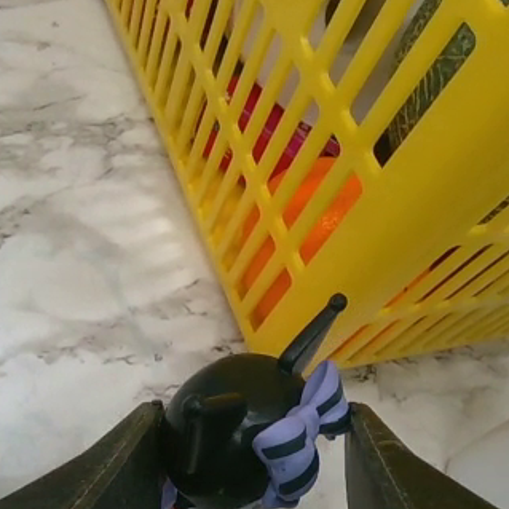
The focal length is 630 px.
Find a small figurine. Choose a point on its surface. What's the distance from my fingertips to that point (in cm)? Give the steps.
Where the fingertips would meet: at (256, 421), depth ~ 14.9 cm
Small figurine: at (244, 422), depth ~ 12.1 cm
Ahead = object depth - fingertip depth = 12.1 - 14.9 = -2.8 cm
Right of the fingertips ~ -0.1 cm
Down from the fingertips ~ -0.3 cm
Straight-line distance = sqrt(ahead**2 + right**2 + down**2) = sqrt((-2.8)**2 + (-0.1)**2 + (-0.3)**2) = 2.8 cm
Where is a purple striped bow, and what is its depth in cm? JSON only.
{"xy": [288, 450], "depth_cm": 11.7}
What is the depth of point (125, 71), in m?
0.327
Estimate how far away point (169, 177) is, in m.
0.299
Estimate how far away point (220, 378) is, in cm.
13.0
